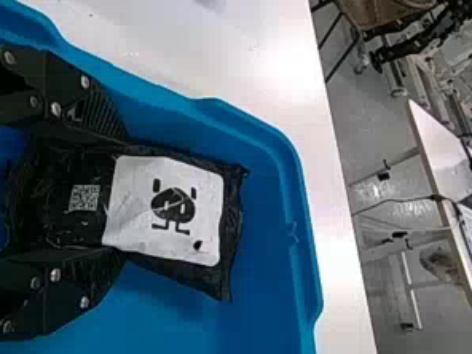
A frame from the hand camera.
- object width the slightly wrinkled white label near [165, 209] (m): 0.060
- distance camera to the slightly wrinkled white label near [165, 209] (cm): 17.5
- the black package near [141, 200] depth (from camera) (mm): 171
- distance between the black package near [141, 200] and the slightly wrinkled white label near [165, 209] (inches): 0.5
